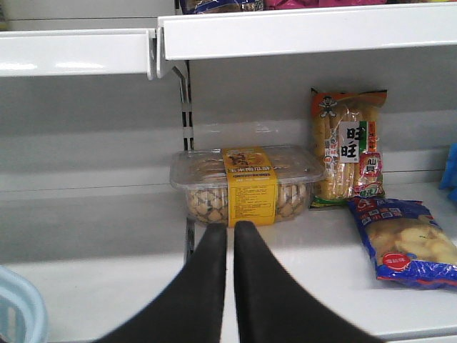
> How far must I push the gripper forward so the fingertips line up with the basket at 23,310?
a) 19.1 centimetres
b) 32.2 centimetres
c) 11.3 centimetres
c)
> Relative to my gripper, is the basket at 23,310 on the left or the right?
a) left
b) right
a)
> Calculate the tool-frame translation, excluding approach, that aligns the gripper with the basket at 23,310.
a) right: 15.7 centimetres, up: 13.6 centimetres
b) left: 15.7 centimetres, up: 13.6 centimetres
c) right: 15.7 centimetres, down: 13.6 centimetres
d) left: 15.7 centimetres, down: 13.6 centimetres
d)
